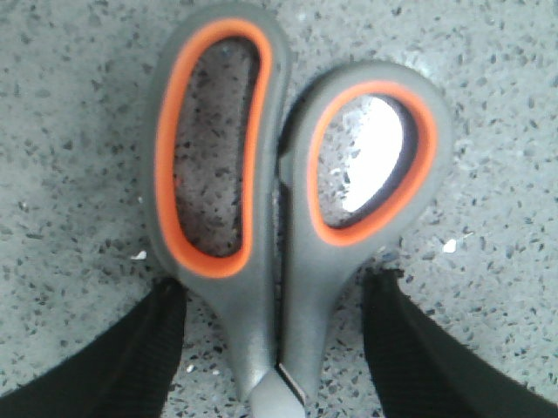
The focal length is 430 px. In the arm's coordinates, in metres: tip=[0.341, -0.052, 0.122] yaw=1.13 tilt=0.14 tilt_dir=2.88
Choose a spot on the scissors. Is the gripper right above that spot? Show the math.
Scissors: at (323, 252)
Spot straight below the gripper: (278, 311)
Offset right in the picture: about 0.011 m
Offset up in the picture: about 0.016 m
Picture right, in the arm's axes = (cos(yaw), sin(yaw)) = (cos(1.13), sin(1.13)) = (0.427, 0.904)
Picture up, in the arm's axes = (-sin(yaw), cos(yaw)) = (-0.904, 0.427)
Move = offset right * picture right + offset up * picture up = 0.011 * (0.427, 0.904) + 0.016 * (-0.904, 0.427) = (-0.010, 0.017) m
Goal = tip + move = (0.341, -0.052) + (-0.010, 0.017) = (0.331, -0.035) m
Distance to move = sqrt((-0.010)^2 + 0.017^2) = 0.01972 m
Lined up (within 0.02 m)? 0.01972 < 0.02, so yes
